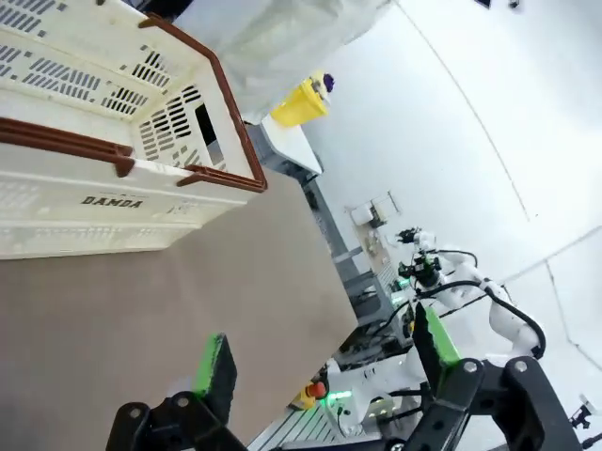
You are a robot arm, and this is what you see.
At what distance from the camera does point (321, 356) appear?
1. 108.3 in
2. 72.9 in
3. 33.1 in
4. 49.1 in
3. 33.1 in
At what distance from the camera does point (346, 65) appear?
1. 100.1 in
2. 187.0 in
2. 187.0 in
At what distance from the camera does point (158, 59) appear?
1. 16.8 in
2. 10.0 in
1. 16.8 in
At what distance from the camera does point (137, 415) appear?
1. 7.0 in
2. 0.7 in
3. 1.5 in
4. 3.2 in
4. 3.2 in
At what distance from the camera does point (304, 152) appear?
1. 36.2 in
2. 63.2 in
2. 63.2 in
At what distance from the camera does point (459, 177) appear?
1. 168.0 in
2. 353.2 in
1. 168.0 in
